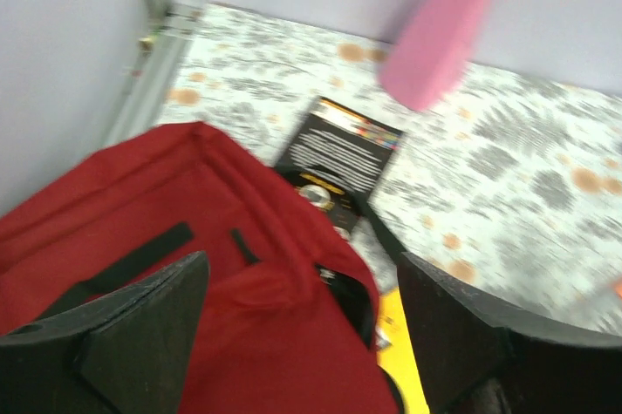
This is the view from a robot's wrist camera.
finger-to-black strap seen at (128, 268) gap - 28.7 cm
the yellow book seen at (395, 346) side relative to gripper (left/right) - right
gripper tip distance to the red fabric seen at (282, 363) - 21.3 cm
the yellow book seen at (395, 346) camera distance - 39.2 cm
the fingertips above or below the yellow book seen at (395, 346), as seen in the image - above
